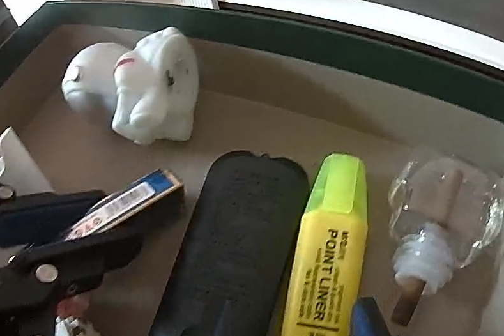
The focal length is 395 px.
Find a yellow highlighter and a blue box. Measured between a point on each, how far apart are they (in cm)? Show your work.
Yellow highlighter: at (328, 279), depth ≈ 14.2 cm
Blue box: at (146, 189), depth ≈ 15.1 cm
Offset in the image plane ≈ 7.9 cm
Depth offset = 15.1 - 14.2 = 0.9 cm
Straight-line distance = √(offset in the image plane² + depth offset²) = √(7.9² + 0.9²) = 8.0 cm
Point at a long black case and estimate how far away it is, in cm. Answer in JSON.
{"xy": [232, 234], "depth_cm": 15.5}
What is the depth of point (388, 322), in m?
0.145
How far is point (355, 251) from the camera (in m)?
0.146
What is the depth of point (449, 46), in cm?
68.5
